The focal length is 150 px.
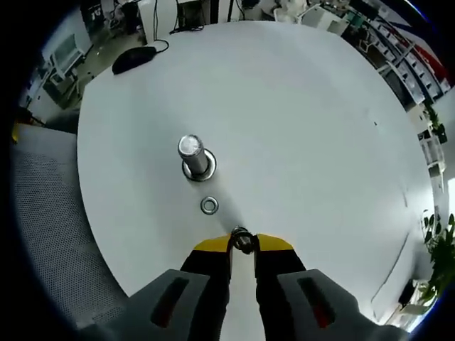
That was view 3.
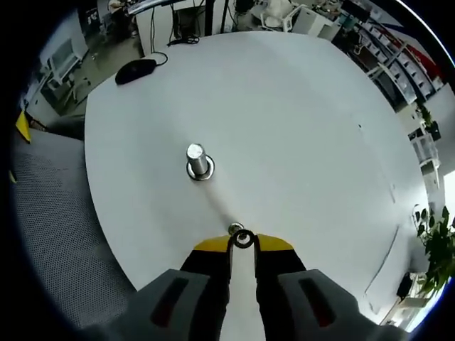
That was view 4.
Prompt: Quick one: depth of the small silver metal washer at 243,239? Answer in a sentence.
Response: It's about 12.5 cm away.

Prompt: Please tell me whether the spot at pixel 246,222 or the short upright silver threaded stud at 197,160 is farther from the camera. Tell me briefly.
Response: Looks like the spot at pixel 246,222.

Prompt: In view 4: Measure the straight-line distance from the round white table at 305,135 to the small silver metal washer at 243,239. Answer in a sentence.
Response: They're about 21.8 cm apart.

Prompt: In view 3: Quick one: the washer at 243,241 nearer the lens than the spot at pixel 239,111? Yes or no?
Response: yes

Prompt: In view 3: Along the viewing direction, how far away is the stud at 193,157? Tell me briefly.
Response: Estimated at 11.1 cm.

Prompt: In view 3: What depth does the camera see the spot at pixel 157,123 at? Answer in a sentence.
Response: It's roughly 18.3 cm from the lens.

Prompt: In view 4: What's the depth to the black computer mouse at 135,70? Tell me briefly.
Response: Roughly 23.1 cm.

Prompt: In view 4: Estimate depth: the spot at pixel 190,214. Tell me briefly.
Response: 18.9 cm, roughly.

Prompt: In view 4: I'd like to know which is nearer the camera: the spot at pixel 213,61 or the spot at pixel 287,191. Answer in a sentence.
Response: The spot at pixel 287,191 is nearer the lens.

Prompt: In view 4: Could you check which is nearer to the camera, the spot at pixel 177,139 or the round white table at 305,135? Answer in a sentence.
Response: That would be the spot at pixel 177,139.

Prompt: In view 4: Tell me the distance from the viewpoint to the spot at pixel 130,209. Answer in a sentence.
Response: It's 17.7 cm away.

